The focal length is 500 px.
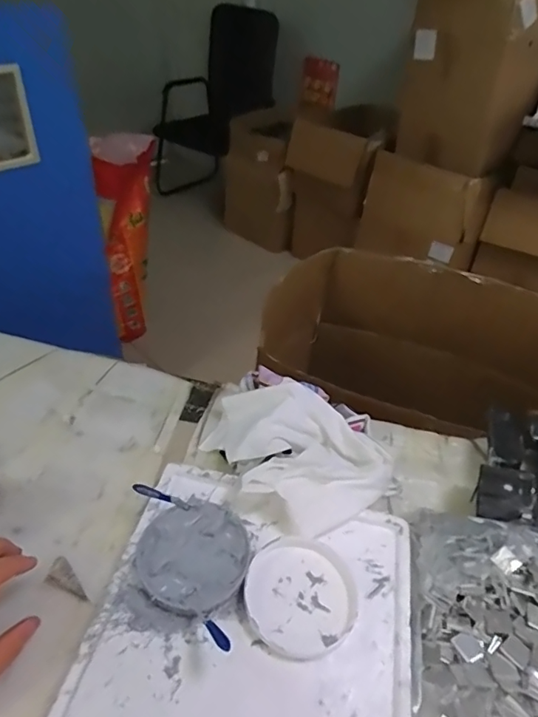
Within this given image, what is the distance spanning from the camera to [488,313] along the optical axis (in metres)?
1.04

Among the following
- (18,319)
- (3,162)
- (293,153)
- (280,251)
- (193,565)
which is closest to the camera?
(193,565)

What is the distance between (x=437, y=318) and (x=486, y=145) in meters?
0.86

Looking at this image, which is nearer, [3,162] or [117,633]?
[117,633]

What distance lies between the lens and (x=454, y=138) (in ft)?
5.48

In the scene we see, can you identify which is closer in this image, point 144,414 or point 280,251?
point 144,414

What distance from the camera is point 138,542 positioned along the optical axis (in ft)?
1.47

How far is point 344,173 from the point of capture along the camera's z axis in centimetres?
217.5

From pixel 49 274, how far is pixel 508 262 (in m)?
1.49

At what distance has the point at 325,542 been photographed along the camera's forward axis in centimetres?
47.8

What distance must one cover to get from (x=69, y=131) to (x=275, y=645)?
1.11 meters

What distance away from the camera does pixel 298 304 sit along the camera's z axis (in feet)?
3.47

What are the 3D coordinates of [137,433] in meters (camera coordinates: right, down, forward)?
(-0.151, 0.086, 0.571)

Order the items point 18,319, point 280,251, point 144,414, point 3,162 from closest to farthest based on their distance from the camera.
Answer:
1. point 144,414
2. point 3,162
3. point 18,319
4. point 280,251

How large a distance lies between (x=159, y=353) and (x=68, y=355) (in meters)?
1.19

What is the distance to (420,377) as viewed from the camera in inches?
48.86

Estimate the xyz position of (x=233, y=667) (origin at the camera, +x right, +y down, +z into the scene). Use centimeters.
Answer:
(-2.7, 24.2, 38.9)

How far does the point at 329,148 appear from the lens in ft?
6.91

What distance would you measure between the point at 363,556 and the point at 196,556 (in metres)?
0.16

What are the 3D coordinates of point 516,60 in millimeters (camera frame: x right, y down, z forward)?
(731, -880, 1467)

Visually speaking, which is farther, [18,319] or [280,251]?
[280,251]

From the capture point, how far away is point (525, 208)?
1.63 metres

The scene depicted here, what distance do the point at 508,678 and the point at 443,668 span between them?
4.9cm
